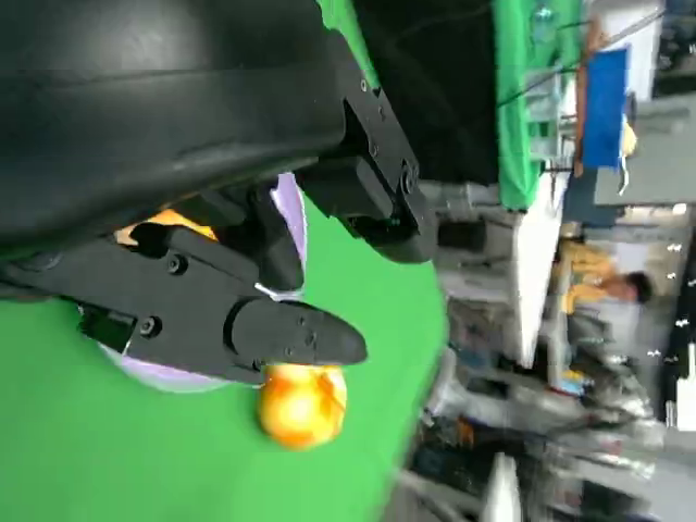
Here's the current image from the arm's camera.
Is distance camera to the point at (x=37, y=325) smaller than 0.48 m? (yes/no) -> yes
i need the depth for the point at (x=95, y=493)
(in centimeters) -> 25.7 cm
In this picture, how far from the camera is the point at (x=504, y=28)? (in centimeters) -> 73.8 cm
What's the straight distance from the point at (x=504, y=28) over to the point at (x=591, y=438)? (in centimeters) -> 221.8 cm
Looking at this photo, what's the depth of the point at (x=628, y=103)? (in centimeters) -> 92.9 cm
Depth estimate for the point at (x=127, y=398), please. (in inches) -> 10.7 in
